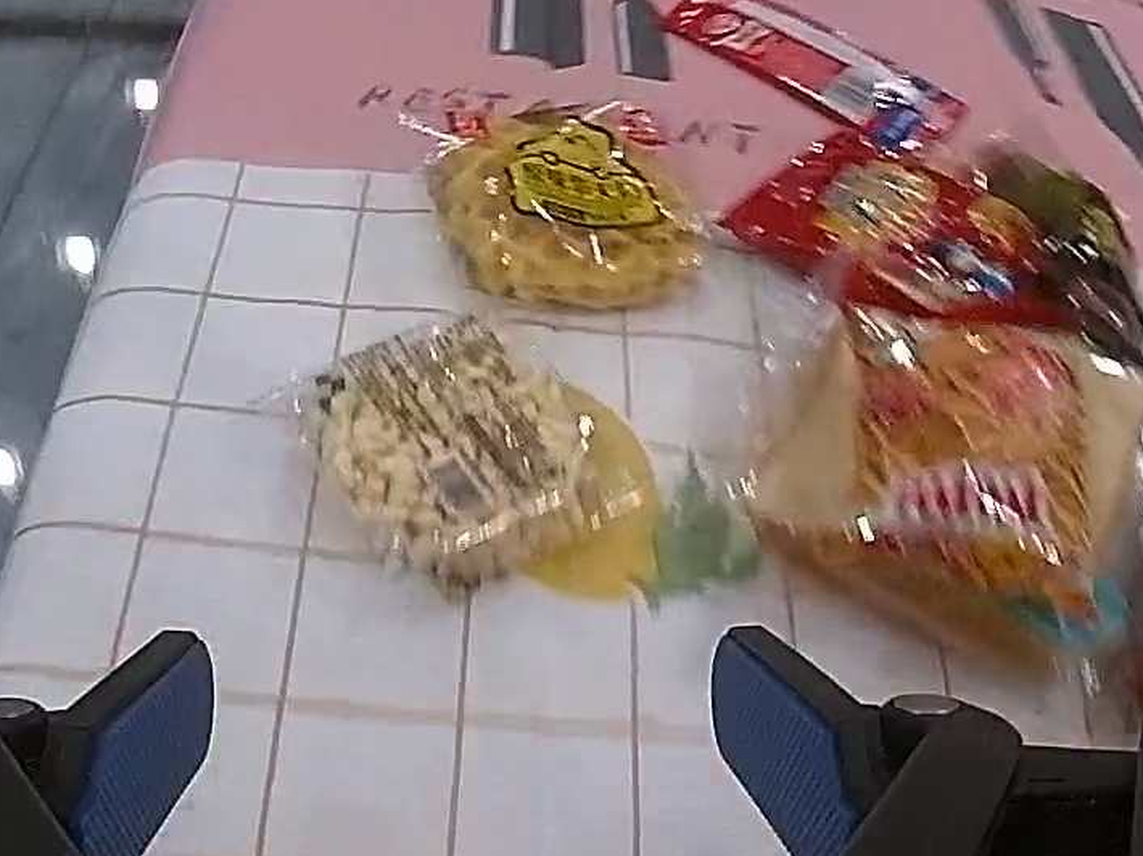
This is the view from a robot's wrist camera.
If y counts upward from the bottom of the image, does max(y of the red flat wrapper, y of the pale puffed-rice pack near 454,454) equal the y of the red flat wrapper? Yes
If a scanner read this picture from top to bottom, which of the yellow cracker pack near 564,230 or the red flat wrapper would get scanned last? The yellow cracker pack
If you numbered the red flat wrapper and the pale puffed-rice pack near 454,454 from right to left, which would get number 1: the pale puffed-rice pack near 454,454 or the red flat wrapper? The red flat wrapper
Counting the pale puffed-rice pack near 454,454 and the red flat wrapper, how many lie further left in the image than the red flat wrapper: none or one? One
